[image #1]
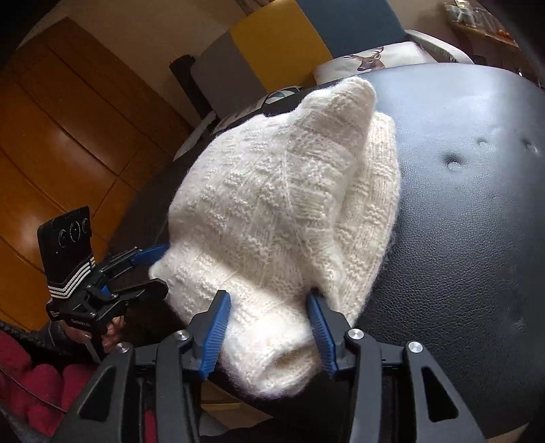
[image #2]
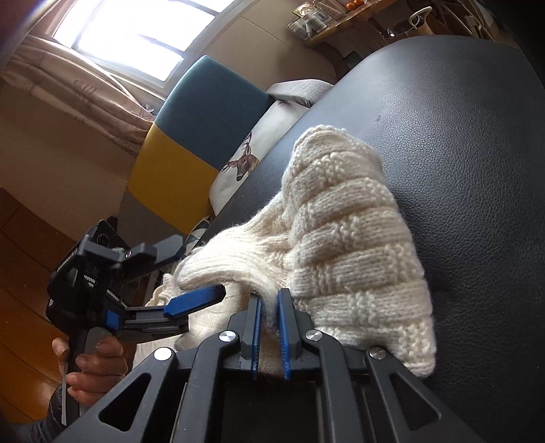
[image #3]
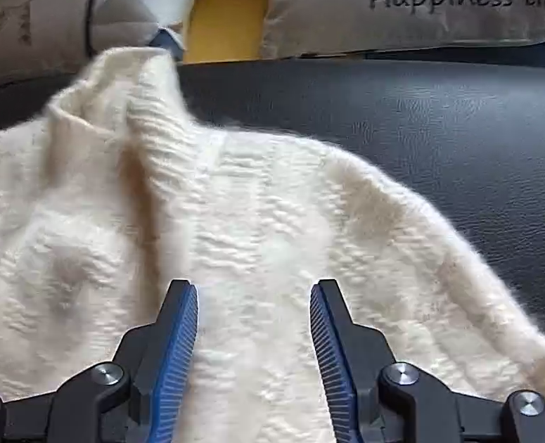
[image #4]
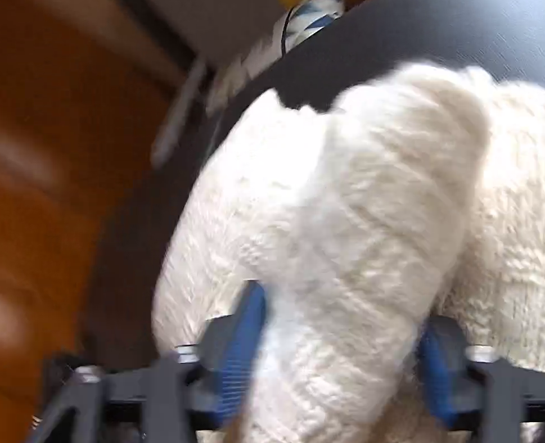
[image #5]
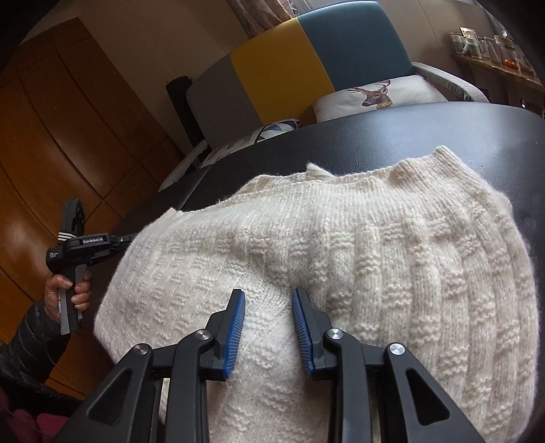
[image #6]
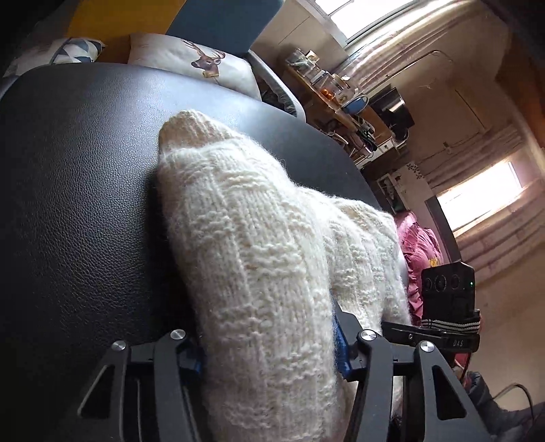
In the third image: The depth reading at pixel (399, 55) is 463 mm.
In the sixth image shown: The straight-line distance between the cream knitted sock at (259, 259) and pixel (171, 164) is 80 mm.
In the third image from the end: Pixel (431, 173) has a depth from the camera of 75 mm.
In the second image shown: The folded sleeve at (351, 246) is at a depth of 84 mm.
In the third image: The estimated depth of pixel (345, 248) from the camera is 169 mm.
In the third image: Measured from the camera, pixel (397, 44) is 451 mm away.
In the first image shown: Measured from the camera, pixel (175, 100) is 1325 mm away.
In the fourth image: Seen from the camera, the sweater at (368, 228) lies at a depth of 80 mm.
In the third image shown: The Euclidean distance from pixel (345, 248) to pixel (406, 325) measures 39 mm.
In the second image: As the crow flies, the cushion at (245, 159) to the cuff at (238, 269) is 585 mm.
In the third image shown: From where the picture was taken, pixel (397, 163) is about 205 mm away.
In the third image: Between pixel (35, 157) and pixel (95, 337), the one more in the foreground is pixel (95, 337).
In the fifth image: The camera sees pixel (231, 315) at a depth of 92 mm.
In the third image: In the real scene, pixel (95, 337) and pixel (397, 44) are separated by 438 mm, point to point.
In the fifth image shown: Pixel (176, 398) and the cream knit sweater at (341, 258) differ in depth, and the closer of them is pixel (176, 398).
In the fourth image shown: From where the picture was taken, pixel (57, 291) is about 1086 mm away.
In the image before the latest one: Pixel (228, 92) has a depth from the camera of 856 mm.
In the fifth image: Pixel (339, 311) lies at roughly 97 mm from the camera.
